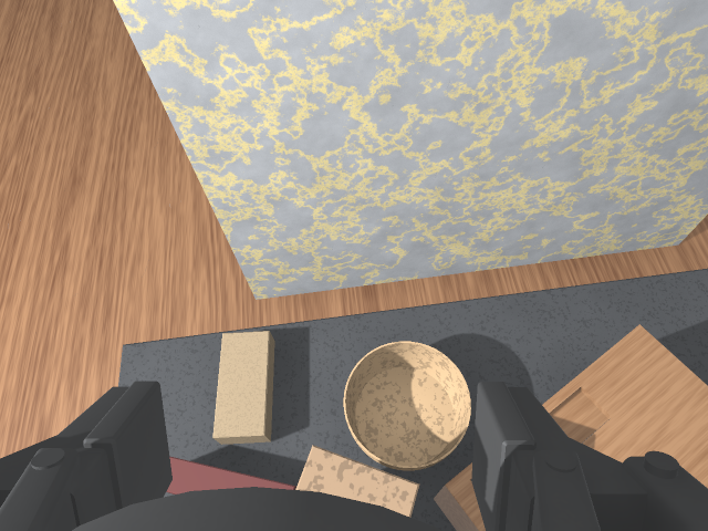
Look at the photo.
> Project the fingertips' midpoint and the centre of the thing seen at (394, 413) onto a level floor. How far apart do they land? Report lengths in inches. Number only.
3.1
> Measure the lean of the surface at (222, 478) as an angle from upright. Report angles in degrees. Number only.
90
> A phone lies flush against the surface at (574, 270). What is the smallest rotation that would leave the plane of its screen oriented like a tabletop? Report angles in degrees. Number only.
0
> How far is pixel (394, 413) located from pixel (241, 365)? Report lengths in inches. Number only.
4.7
